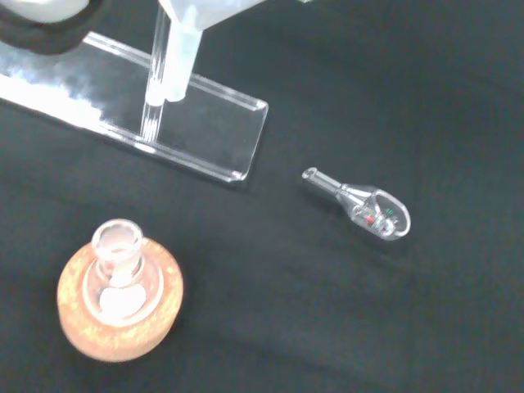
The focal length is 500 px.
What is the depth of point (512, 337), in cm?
44.0
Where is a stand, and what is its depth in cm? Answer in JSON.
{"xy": [155, 73], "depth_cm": 41.8}
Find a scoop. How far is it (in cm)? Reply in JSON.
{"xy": [364, 210], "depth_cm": 45.1}
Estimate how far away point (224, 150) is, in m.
0.452
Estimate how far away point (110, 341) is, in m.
0.313
